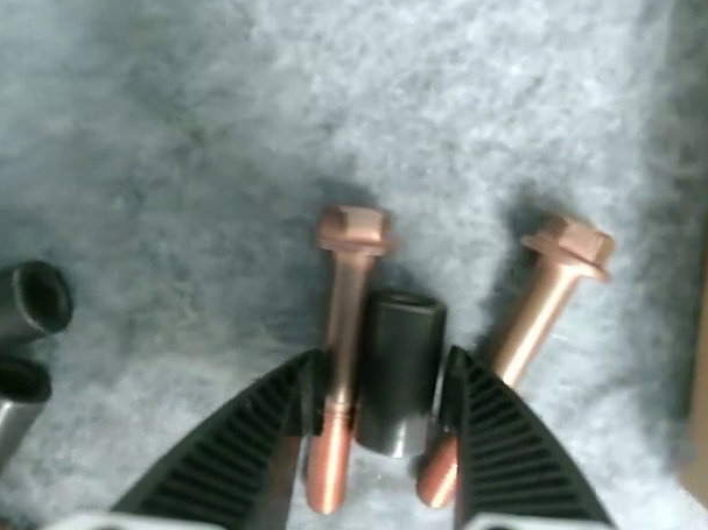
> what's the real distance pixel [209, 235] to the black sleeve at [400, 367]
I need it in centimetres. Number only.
5
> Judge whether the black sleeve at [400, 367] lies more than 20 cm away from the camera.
No.
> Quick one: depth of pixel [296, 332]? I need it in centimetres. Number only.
12
